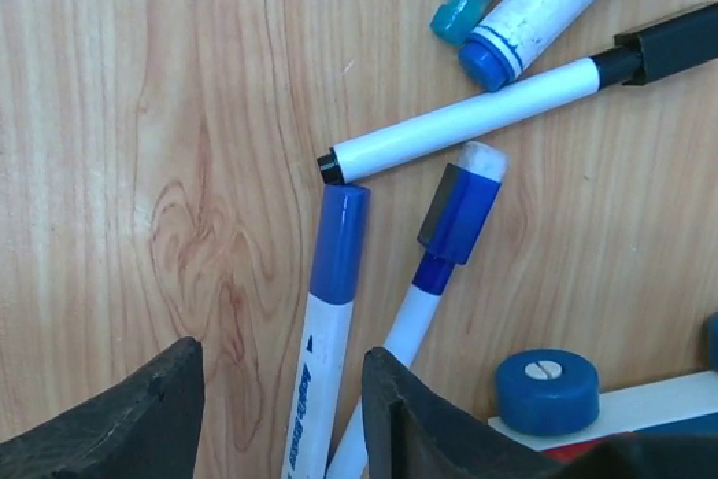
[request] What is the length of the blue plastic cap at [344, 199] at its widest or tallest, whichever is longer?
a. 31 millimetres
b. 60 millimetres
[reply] a. 31 millimetres
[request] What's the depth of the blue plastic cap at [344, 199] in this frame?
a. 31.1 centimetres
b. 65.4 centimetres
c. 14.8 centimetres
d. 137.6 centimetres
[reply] c. 14.8 centimetres
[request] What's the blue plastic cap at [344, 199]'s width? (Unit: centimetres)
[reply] 1.2 centimetres.
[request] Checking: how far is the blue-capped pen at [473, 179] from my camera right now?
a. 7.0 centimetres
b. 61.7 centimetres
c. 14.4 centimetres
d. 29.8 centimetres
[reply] c. 14.4 centimetres
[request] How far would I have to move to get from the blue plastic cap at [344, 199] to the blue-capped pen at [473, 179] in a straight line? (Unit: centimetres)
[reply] 3.2 centimetres.
